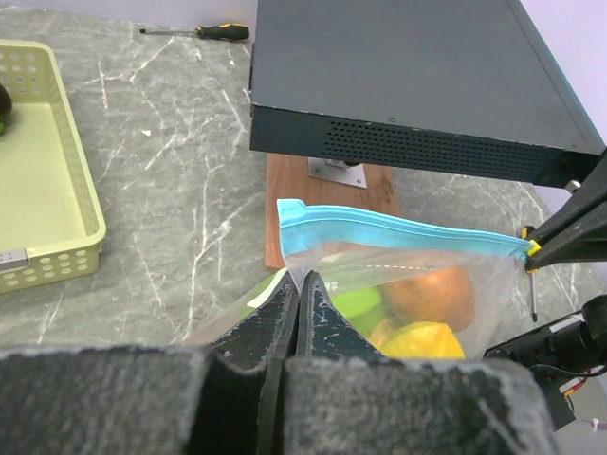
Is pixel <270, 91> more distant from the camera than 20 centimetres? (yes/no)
Yes.
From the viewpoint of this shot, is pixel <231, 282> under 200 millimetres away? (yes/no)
No.
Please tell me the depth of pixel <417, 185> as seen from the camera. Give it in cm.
About 74.5 centimetres.
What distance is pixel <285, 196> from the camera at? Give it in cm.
About 59.5 centimetres.
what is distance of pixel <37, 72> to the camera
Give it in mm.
About 518 millimetres.
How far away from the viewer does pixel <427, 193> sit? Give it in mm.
About 741 millimetres.
